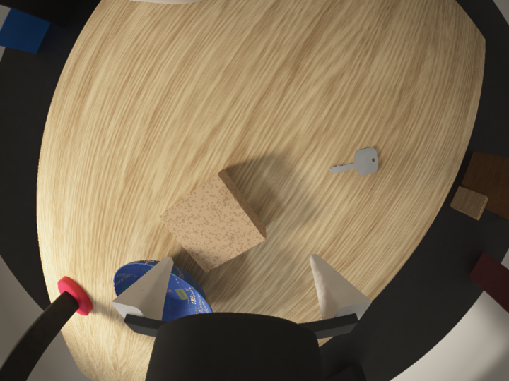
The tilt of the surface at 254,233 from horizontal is 0°.
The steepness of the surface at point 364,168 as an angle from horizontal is 0°.
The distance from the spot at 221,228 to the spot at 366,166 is 15.2 cm.
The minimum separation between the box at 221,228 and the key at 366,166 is 8.3 cm.
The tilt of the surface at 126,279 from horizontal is 59°.
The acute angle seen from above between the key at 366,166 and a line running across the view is 15°.
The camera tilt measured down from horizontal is 76°.
